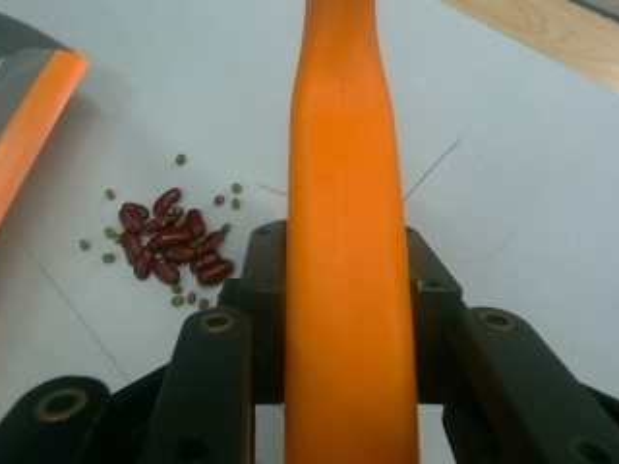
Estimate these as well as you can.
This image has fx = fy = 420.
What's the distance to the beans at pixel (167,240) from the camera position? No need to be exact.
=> About 191 mm.
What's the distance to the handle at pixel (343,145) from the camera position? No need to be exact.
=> About 89 mm.
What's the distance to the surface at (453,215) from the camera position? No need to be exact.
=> About 210 mm.
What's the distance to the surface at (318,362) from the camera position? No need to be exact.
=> About 72 mm.
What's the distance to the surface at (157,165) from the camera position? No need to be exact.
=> About 219 mm.
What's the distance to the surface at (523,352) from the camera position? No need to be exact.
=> About 65 mm.
